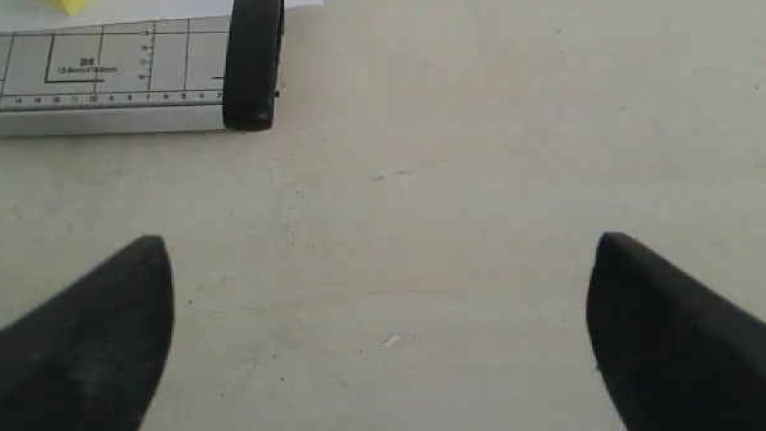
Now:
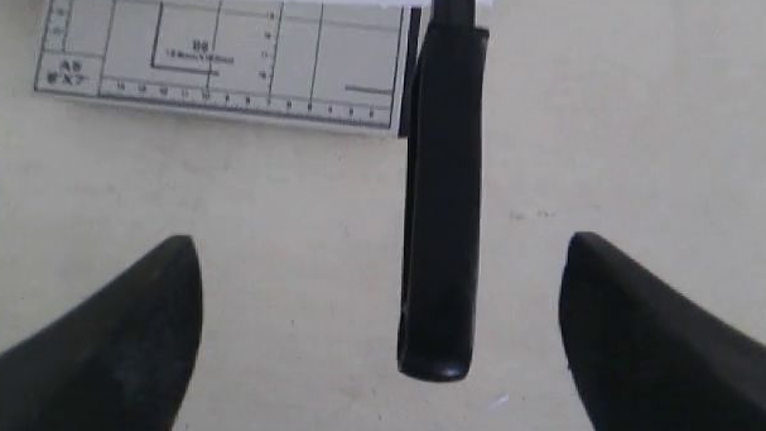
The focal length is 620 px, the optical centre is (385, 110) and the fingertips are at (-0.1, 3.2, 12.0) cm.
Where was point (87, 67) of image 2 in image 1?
out of view
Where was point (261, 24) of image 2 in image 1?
[138, 39]
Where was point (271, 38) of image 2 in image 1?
[148, 48]
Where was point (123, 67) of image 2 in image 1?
[20, 86]
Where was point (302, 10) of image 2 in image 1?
[172, 25]
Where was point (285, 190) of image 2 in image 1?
[172, 186]
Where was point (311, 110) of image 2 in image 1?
[185, 98]
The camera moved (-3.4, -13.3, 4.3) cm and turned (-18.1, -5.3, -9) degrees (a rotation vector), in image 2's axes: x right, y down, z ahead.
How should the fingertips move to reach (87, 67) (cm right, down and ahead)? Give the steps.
Match in image 1: out of view, so can't triangulate
Depth ≈ 30.0 cm
Right of the camera = (x - centre x) · depth / focal length = (87 - 385) · 30.0 / 620 = -14.4 cm
Down from the camera = (y - centre y) · depth / focal length = (67 - 110) · 30.0 / 620 = -2.1 cm
From the fingertips = (right, down, depth) - fingertips = (-14.4, -2.1, 30.0) - (-0.1, 3.2, 12.0) = (-14.3, -5.3, 18.0) cm
Would closing now pinch that exact spot? no
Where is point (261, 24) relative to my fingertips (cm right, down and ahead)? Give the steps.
Match in image 1: (138, 39)
Lens distortion: small
With the camera's turn undone = (138, 39) rotated by (18.1, 5.3, 9) degrees = (212, -205)
Parallax in y = -205 - 24 = -229 px
Pixels from centre = -205 - 110 = -315 px
Depth = (focal length · move down - pixels from centre · move ahead) / parallax = (620 · (-13.3) - (-315) · 4.3) / (-229) = (-8246 - (-1354.5)) / (-229) = -6891.5 / (-229) = 30.1 cm
Right of the camera = (x - centre x) · depth / focal length = (261 - 385) · 30.1 / 620 = -6.0 cm
Down from the camera = (y - centre y) · depth / focal length = (24 - 110) · 30.1 / 620 = -4.2 cm
From the fingertips = (right, down, depth) - fingertips = (-6.0, -4.2, 30.1) - (-0.1, 3.2, 12.0) = (-5.9, -7.4, 18.1) cm
Would closing now pinch that exact spot? no
